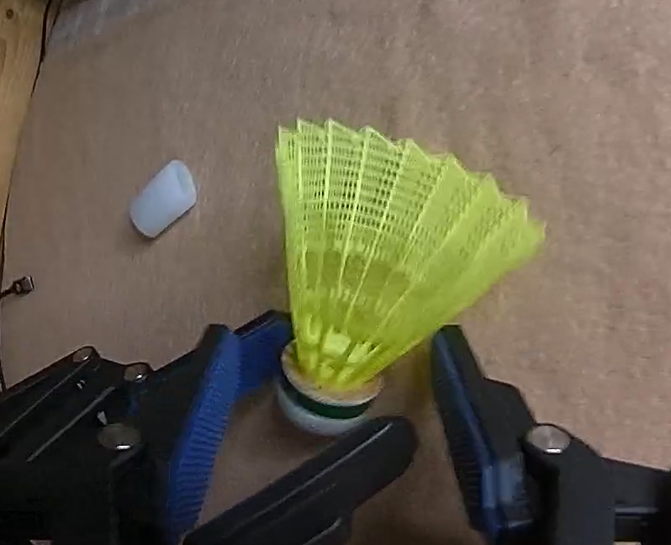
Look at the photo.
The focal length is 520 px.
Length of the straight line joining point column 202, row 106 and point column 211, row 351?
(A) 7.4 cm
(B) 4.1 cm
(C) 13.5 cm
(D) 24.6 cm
(C) 13.5 cm
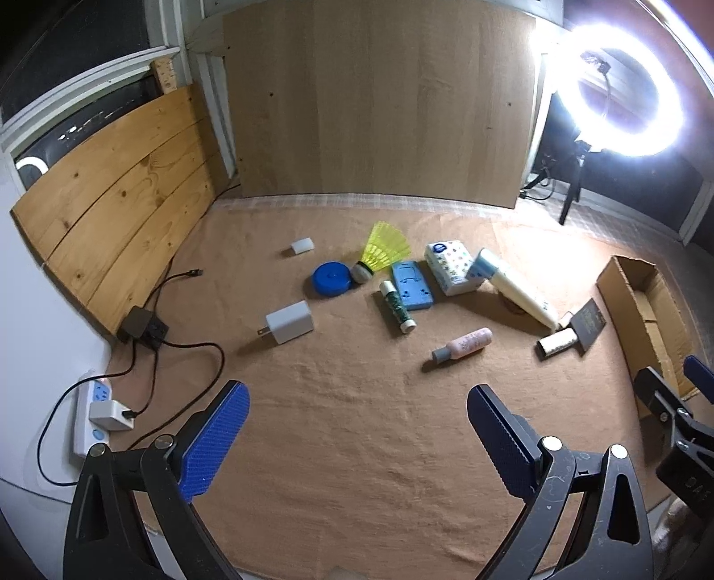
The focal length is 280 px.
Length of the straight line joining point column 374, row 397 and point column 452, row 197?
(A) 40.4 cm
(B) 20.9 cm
(A) 40.4 cm
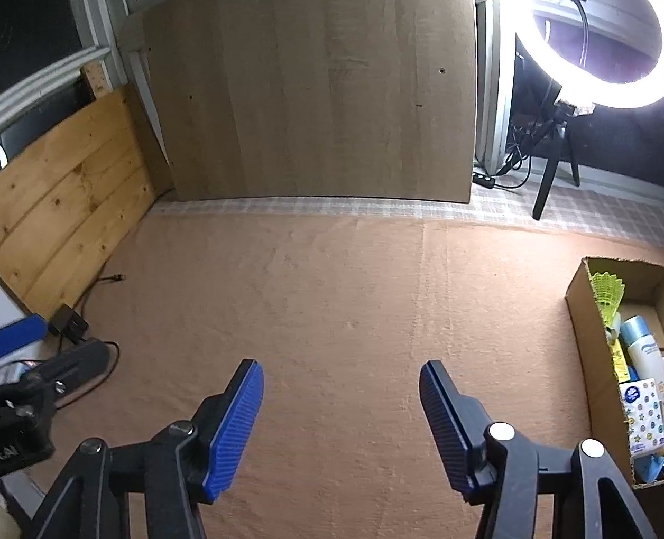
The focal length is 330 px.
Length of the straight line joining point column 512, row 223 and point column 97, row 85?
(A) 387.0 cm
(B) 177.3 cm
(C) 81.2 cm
(C) 81.2 cm
